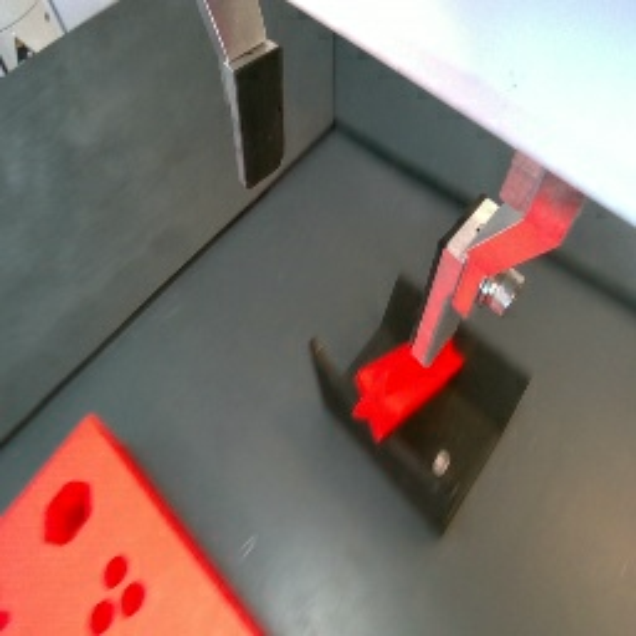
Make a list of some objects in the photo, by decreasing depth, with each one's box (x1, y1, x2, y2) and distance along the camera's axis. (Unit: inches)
black metal bracket: [311, 276, 529, 532]; 11.4 in
red board with holes: [0, 415, 261, 636]; 10.4 in

